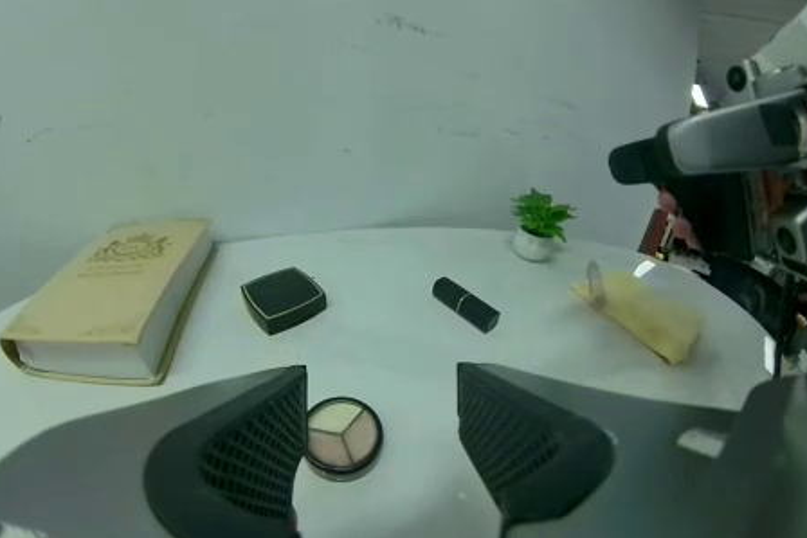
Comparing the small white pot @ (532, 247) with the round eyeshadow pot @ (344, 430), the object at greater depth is the small white pot.
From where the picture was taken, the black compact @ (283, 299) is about 0.239 meters away.
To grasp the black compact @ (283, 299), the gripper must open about 0.068 meters.
